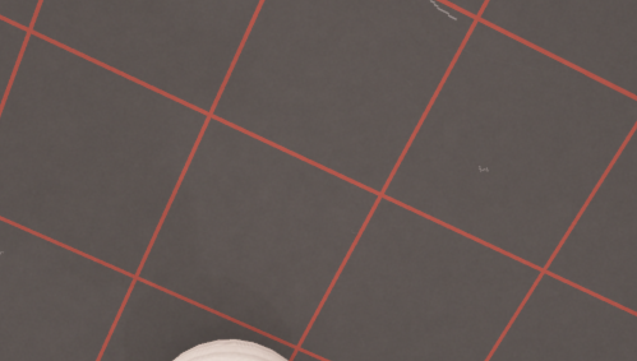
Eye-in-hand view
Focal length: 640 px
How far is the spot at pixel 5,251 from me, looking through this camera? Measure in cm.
Maybe 14.5 cm.
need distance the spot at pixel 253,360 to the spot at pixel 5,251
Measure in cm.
About 6.5 cm apart.
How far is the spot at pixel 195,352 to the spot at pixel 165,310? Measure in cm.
Roughly 2.1 cm in a straight line.
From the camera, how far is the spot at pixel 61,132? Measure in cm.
Roughly 14.0 cm from the viewpoint.
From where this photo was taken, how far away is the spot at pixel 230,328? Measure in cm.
The spot at pixel 230,328 sits about 15.5 cm away.
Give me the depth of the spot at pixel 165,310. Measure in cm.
Roughly 15.2 cm from the viewpoint.
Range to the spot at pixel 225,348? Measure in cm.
About 13.5 cm from the camera.
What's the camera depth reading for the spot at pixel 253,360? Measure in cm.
Approximately 13.2 cm.
